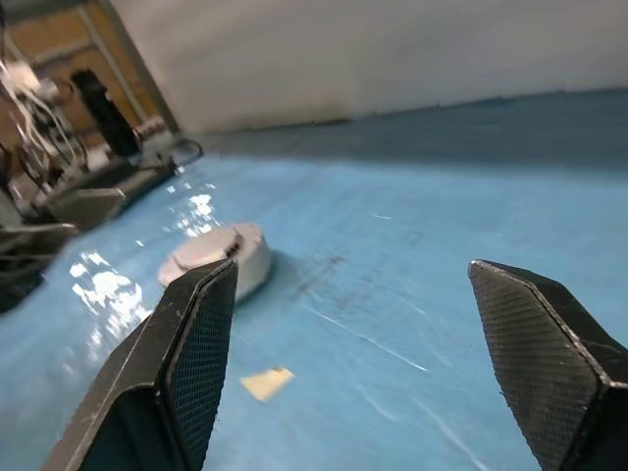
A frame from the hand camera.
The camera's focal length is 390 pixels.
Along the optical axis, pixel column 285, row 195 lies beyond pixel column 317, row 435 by 11 in.
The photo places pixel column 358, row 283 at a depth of 11 in.
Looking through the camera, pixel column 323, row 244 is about 13 in away.
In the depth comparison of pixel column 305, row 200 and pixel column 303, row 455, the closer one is pixel column 303, row 455.
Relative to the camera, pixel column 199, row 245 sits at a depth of 12 in.
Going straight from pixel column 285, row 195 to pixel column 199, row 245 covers 7 in.
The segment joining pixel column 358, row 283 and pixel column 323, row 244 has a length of 3 in.
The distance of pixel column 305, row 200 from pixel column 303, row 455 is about 11 in.
